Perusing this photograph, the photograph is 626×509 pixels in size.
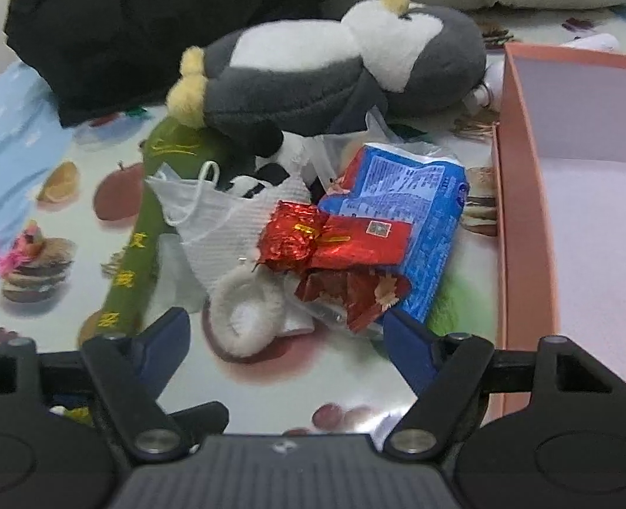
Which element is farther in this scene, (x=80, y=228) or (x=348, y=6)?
(x=348, y=6)

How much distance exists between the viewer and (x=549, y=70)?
1.013 ft

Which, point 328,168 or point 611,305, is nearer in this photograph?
point 611,305

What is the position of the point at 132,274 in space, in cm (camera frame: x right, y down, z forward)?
(-14.8, 1.8, 33.8)

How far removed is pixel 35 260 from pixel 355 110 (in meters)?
0.37

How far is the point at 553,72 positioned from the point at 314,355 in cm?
30.4

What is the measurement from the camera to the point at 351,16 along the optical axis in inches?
15.65

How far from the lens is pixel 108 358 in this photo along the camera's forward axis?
0.08 m

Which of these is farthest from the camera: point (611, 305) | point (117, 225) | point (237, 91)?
point (117, 225)

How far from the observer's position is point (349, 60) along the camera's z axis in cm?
38.3

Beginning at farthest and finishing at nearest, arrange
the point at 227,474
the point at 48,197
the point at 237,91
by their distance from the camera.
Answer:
the point at 48,197 > the point at 237,91 > the point at 227,474

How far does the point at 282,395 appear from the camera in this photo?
0.29 m

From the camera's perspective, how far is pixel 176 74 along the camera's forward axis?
0.52m

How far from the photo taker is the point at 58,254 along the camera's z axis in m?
0.41

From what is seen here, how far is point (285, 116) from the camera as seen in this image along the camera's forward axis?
1.203 ft

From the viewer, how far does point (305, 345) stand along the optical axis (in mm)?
313

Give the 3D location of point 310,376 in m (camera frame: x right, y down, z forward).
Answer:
(-0.001, 0.086, 0.299)

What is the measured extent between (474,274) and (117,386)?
301mm

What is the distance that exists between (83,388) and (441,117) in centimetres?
44.4

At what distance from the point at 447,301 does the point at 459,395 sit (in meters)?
0.26

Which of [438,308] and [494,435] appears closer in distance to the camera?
[494,435]

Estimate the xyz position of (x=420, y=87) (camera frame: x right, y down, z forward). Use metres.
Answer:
(0.103, -0.155, 0.382)

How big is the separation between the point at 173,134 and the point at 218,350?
0.22 meters
